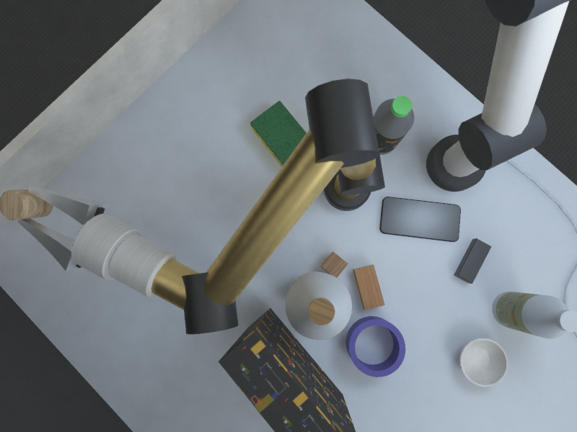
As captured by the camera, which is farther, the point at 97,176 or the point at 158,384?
the point at 97,176

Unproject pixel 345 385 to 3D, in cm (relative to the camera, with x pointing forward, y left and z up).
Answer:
(77.2, -10.2, -30.7)

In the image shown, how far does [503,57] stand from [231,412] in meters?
0.702

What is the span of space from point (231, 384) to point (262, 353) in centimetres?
32.6

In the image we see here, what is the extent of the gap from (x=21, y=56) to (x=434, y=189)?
1828 millimetres

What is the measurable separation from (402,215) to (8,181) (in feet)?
2.310

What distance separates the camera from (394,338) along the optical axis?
0.766m

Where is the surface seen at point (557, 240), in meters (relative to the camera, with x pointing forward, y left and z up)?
(0.795, -0.502, -0.046)

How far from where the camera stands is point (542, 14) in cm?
43.5

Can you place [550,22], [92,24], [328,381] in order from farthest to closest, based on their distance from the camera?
[92,24], [328,381], [550,22]

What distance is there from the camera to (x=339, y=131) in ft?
1.330

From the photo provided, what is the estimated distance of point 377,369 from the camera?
2.412 ft

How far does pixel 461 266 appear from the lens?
774 millimetres

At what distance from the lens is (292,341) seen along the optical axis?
711 millimetres

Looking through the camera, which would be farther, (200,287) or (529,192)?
(529,192)

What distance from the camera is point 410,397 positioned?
767 mm

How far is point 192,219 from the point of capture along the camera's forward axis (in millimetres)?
816
